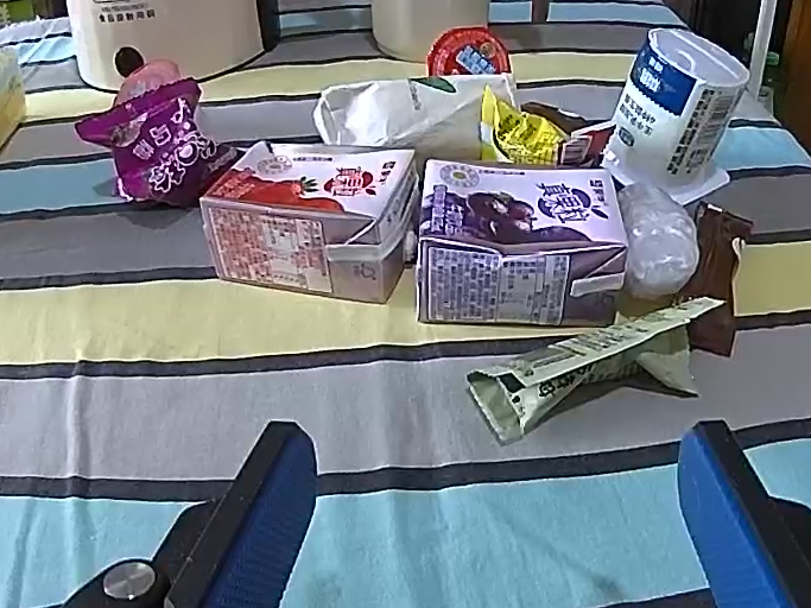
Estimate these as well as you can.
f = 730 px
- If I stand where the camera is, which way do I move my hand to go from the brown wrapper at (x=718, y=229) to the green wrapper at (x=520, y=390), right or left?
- Left
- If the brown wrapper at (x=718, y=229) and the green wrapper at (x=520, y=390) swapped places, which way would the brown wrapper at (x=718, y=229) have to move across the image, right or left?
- Left
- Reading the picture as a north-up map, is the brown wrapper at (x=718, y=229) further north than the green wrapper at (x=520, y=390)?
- Yes
